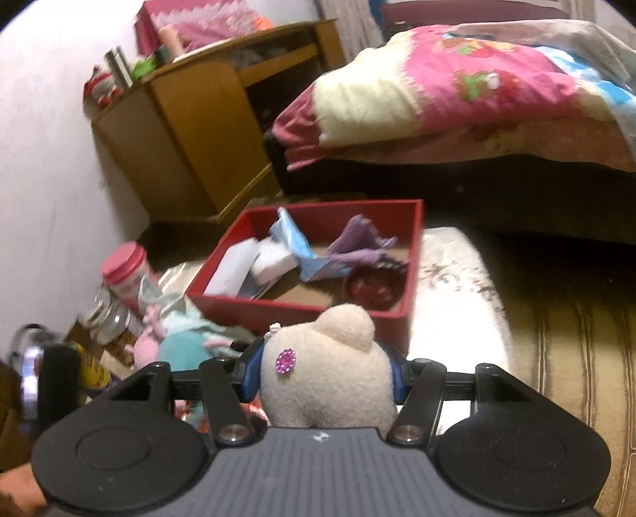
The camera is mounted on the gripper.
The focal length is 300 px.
1. In three-dimensional space, how far apart are the spot at pixel 321,339 and the red box located at 302,308 (m)? Just the number.
0.192
2. Determine whether the blue cloth located at 296,245 is positioned farther from the camera than the wooden desk located at 199,127.
no
3. depth from camera for the pink-lidded jar located at 125,275
Answer in m. Just the number.
0.348
4. In this picture, how far from the camera is the spot at pixel 508,223 (m)? Just the number.
0.475
5. what is distance of the pink quilt located at 477,88 to the camera
Answer in m. Just the number.
0.326
6. Between the spot at pixel 472,235 and the spot at pixel 292,368, which is at greater depth?
spot at pixel 472,235
7. What's the distance to the red box located at 302,308 from the camera position (m)? Just the number.
0.296
8. quick q: the spot at pixel 321,339 under 0.19 metres from the cam?
yes
